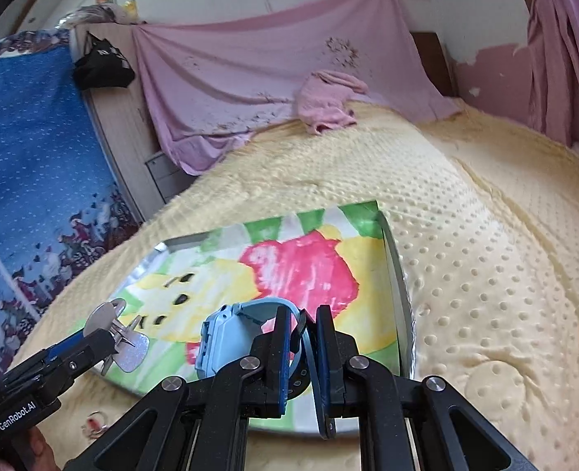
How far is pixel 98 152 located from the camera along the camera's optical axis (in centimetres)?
93.7

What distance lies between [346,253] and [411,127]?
0.716 meters

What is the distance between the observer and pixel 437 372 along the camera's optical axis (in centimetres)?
14.0

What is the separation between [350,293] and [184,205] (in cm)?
49.7

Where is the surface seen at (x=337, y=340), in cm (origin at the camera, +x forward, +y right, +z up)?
(8.5, 1.7, -3.8)

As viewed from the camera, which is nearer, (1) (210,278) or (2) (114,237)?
(1) (210,278)

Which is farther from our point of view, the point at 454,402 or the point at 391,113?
the point at 391,113

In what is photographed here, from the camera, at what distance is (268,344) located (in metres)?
0.086

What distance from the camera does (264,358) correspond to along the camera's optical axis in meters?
0.077

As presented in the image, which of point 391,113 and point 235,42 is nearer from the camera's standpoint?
point 391,113

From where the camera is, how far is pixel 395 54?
111.7 cm

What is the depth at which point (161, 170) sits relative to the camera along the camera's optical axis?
1.329 m

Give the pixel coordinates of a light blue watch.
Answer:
(231, 337)

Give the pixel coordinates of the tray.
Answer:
(396,267)

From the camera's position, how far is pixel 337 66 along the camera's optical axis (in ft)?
4.033

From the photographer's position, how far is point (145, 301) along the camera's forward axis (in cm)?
30.7

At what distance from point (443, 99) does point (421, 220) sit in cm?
119.8

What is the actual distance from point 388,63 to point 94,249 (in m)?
1.779

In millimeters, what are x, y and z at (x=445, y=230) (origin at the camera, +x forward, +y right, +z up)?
(259, 183, 8)
